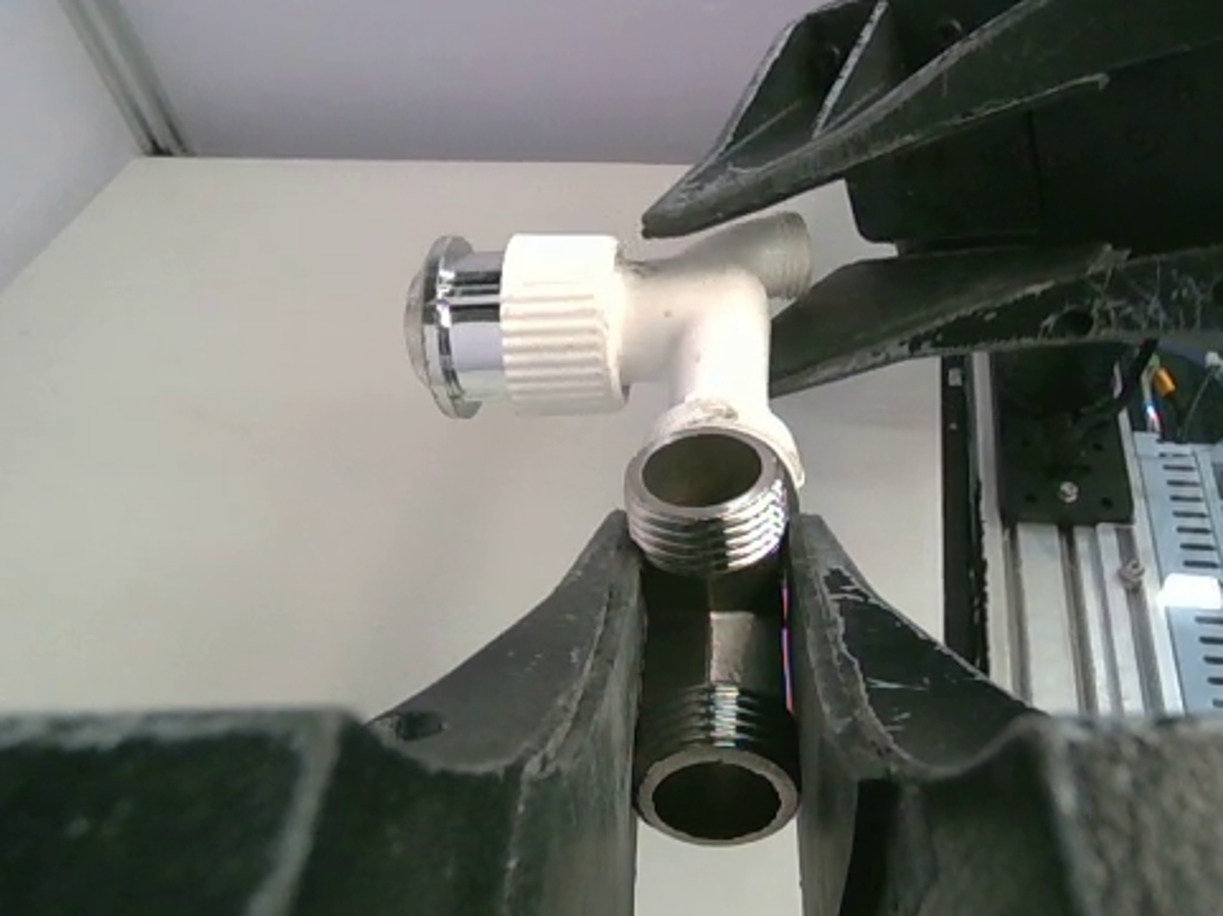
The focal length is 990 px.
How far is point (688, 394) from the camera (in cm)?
16.7
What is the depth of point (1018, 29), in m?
0.186
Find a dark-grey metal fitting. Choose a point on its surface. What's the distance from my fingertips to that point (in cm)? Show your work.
Where the fingertips would meet: at (718, 541), depth ≈ 14.9 cm
Dark-grey metal fitting: at (734, 569), depth ≈ 13.0 cm
Ahead = object depth - fingertip depth = 13.0 - 14.9 = -1.9 cm
Right of the fingertips ≈ 0.2 cm
Down from the fingertips ≈ 0.1 cm
Straight-line distance = sqrt(ahead^2 + right^2 + down^2) = sqrt((-1.9)^2 + 0.2^2 + 0.1^2) = 1.9 cm
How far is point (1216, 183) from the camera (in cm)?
20.6
